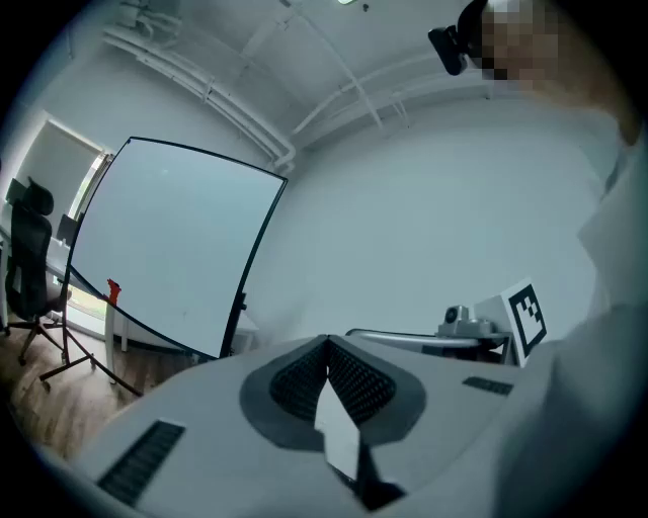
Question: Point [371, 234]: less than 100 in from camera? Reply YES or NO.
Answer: YES.

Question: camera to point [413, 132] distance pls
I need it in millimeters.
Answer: About 1227 mm.

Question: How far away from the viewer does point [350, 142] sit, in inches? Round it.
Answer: About 72 in.

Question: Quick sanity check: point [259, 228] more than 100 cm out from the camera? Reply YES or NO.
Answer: NO.

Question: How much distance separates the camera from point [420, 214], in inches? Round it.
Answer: About 37 in.

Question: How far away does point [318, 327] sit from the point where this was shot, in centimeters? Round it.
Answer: About 110 cm.

